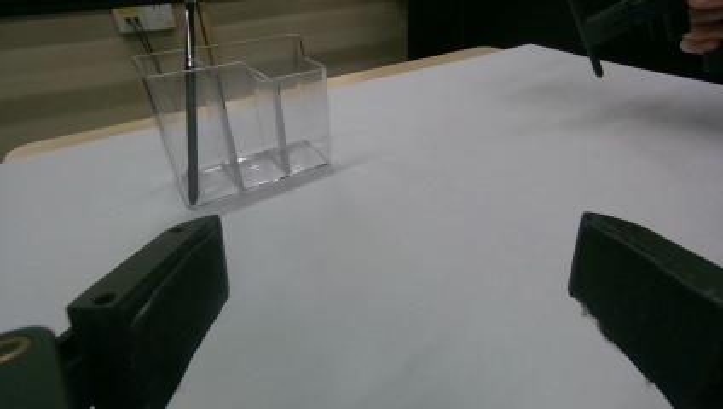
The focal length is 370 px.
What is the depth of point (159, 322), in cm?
6.3
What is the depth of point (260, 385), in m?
0.17
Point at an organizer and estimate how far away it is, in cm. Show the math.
Pixel: (254, 84)
Endpoints: (161, 134), (325, 77)
Size in the image = sqrt((325 - 161)^2 + (134 - 77)^2) = 174 px
Real size ≈ 12.6 cm
Depth = focal length * real size / size in the image = 370 * 12.6 / 174 = 26.8 cm
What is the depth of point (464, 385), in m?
0.17
